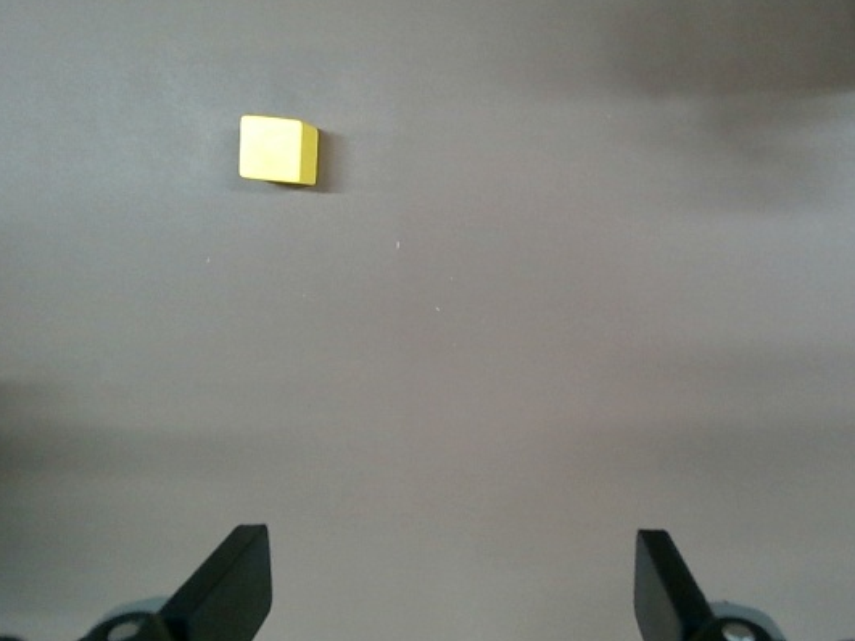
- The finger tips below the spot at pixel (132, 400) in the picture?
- Yes
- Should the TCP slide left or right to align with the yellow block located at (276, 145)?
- Left
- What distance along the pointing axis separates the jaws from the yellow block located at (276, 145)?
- About 354 millimeters
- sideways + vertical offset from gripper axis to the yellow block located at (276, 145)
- Left 165 millimeters; up 158 millimeters
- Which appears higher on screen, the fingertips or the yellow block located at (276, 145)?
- The yellow block located at (276, 145)
